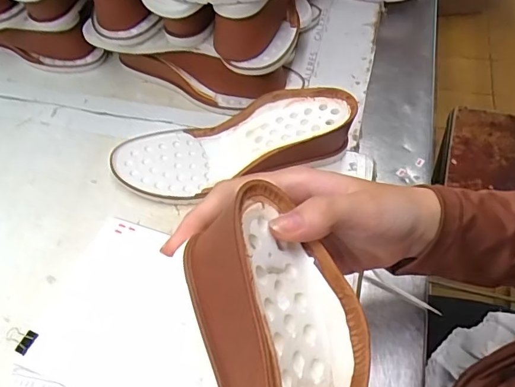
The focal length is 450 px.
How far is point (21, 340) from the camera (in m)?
0.371
